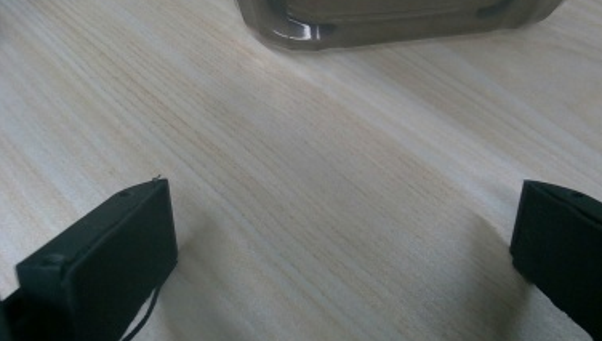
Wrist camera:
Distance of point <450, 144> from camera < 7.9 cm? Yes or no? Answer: no
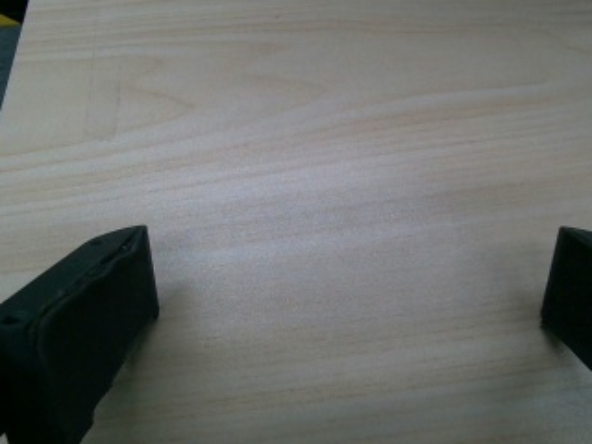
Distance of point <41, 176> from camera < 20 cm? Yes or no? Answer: yes
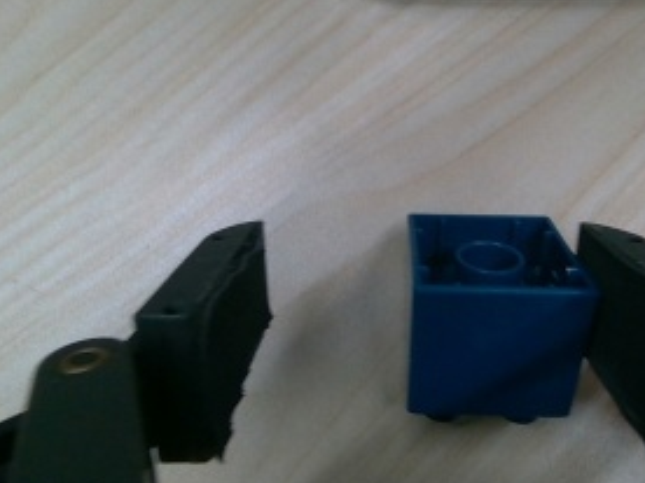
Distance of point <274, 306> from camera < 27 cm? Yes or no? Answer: yes
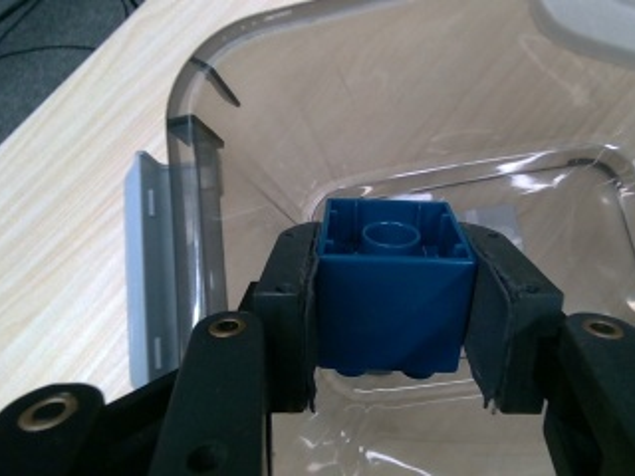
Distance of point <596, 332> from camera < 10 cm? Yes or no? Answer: yes
